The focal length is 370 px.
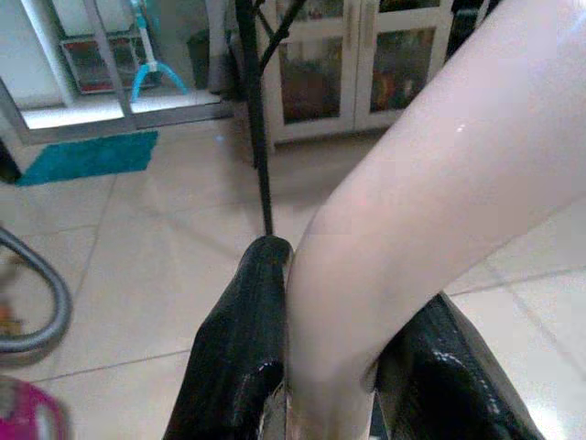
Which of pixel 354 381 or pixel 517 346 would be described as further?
pixel 517 346

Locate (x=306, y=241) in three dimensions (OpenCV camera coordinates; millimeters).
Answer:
(3, 4, 65)

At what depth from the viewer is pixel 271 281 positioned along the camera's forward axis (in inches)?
2.67

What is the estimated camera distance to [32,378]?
0.775 metres

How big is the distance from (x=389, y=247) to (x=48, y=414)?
2.632ft

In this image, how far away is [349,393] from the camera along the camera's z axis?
70 millimetres

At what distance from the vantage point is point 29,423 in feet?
1.910

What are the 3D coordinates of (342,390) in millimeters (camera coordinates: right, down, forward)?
(10, 33, 69)

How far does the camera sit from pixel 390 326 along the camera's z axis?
0.198ft

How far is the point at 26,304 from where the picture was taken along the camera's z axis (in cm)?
91.0

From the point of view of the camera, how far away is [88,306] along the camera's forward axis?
2.927 feet

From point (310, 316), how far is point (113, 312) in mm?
946

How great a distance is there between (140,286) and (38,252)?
1.148ft

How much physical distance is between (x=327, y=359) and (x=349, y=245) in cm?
2.1

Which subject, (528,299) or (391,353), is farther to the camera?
(528,299)

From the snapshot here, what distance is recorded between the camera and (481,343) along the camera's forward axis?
63 millimetres

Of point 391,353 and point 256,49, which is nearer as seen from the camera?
point 391,353
